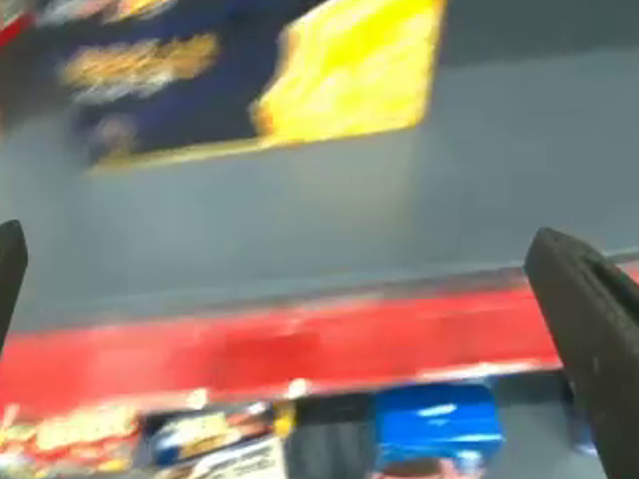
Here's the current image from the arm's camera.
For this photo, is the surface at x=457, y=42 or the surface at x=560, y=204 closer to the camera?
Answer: surface at x=560, y=204
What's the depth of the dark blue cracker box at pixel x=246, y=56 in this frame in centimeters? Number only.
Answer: 26.3
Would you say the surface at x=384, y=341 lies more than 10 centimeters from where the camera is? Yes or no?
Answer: Yes.
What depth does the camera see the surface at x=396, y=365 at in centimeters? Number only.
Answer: 27.2
